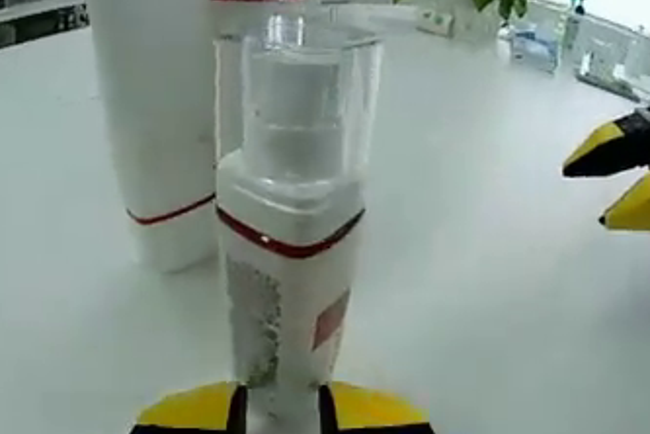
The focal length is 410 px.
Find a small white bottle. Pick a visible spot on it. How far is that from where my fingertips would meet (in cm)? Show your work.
Where the fingertips would meet: at (267, 354), depth ≈ 12.4 cm
Small white bottle: at (289, 188), depth ≈ 7.9 cm
Ahead = object depth - fingertip depth = 7.9 - 12.4 = -4.5 cm
Right of the fingertips ≈ 0.5 cm
Down from the fingertips ≈ -5.2 cm
Distance = sqrt(ahead^2 + right^2 + down^2) = sqrt((-4.5)^2 + 0.5^2 + (-5.2)^2) = 6.9 cm
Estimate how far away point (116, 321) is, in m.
0.16
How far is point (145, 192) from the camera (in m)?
0.16
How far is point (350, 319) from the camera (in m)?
0.17
